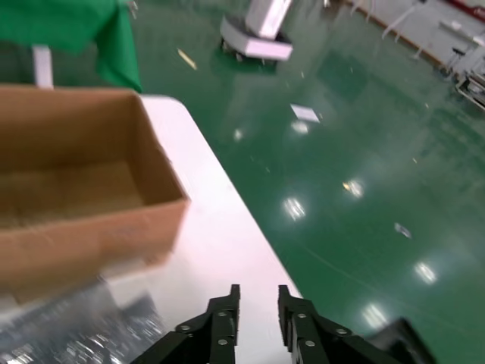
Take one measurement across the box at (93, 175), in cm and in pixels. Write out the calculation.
Actual span: about 27.1 cm
Endpoints: (93, 89), (93, 276)
Apparent span = 276 - 89 = 187 px
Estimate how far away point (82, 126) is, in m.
0.477
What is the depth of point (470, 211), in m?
2.637
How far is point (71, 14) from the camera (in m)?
1.019
